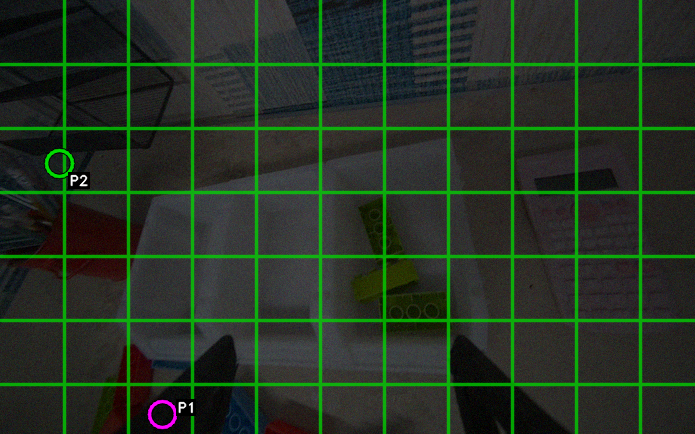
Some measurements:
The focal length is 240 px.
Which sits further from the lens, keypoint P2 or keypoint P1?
keypoint P2
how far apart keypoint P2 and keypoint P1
0.823 meters
